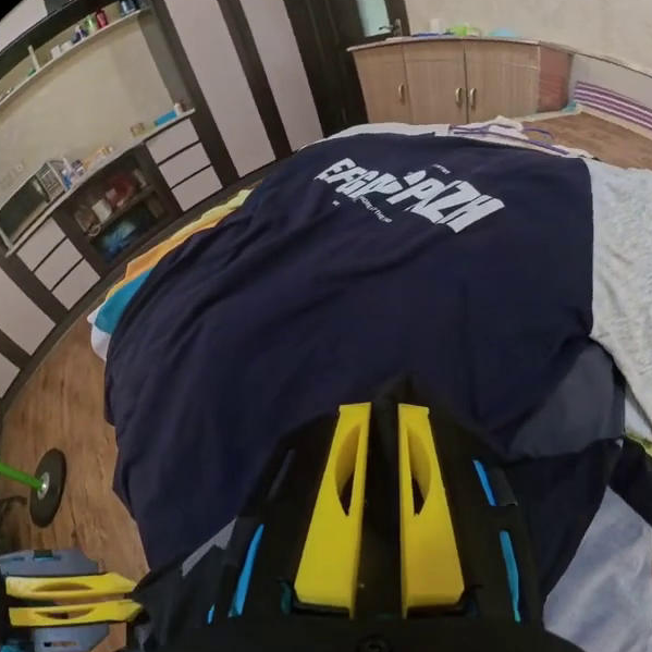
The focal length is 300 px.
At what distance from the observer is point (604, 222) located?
7.40 inches

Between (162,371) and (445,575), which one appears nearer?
(445,575)

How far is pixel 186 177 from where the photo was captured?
86.11 inches

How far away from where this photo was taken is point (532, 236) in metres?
0.209

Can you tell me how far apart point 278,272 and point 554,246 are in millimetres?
228

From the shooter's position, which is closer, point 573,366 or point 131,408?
point 573,366

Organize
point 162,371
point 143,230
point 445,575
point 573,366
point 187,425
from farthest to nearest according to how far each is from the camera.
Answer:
point 143,230 → point 162,371 → point 187,425 → point 573,366 → point 445,575

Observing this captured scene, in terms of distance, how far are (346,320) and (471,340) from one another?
0.089 meters

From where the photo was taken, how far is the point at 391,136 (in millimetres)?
443

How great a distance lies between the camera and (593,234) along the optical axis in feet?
0.618

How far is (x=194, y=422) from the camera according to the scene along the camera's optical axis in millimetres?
217

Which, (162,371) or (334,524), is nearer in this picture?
(334,524)

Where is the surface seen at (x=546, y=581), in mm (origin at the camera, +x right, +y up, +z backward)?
(102, -112, -80)

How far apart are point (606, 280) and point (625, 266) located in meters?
0.029

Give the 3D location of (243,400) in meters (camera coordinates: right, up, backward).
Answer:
(-0.061, -0.051, -0.213)

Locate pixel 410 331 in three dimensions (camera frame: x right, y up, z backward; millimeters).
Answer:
(55, -2, -198)

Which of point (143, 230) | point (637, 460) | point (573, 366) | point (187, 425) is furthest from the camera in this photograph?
point (143, 230)

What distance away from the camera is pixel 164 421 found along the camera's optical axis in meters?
0.233

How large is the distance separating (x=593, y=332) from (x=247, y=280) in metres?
0.279

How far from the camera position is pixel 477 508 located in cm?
6.0

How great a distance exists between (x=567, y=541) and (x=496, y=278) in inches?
6.86

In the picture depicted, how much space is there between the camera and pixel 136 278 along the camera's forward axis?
1.385 feet

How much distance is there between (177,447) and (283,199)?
31.8 centimetres
